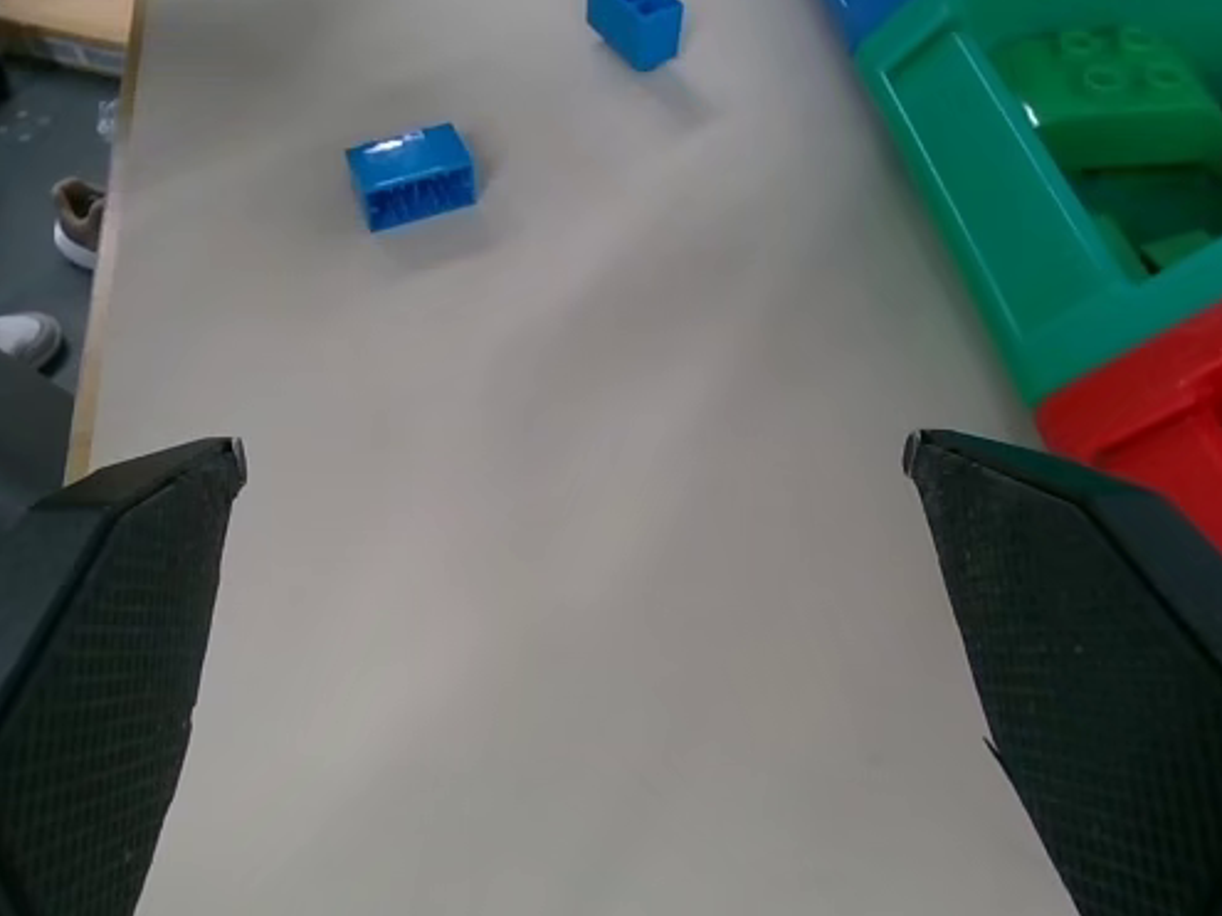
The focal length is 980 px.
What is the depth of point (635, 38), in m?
0.312
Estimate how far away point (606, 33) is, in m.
0.329
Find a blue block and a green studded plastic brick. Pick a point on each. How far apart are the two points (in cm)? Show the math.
Blue block: pixel (633, 11), depth ≈ 30.7 cm
Green studded plastic brick: pixel (1117, 102), depth ≈ 23.9 cm
Gap across the image ≈ 12.3 cm
Depth gap = 30.7 − 23.9 = 6.8 cm
Distance = √(gap across the image² + depth gap²) = √(12.3² + 6.8²) = 14.1 cm
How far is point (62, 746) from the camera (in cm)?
6.3
